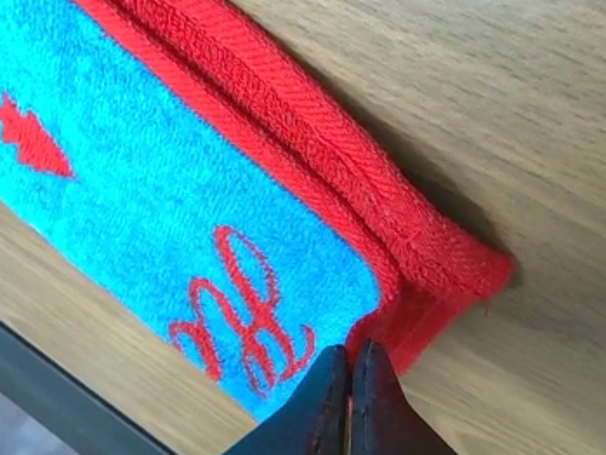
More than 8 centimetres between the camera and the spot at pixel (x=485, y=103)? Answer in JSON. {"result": true}
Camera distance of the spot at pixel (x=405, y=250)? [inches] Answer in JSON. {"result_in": 5.8}
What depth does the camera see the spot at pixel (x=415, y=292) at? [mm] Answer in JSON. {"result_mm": 157}
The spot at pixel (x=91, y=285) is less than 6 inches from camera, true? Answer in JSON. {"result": false}
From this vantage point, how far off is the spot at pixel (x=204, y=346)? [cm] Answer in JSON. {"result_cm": 23.4}
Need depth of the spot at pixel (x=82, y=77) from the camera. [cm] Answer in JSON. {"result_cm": 18.7}
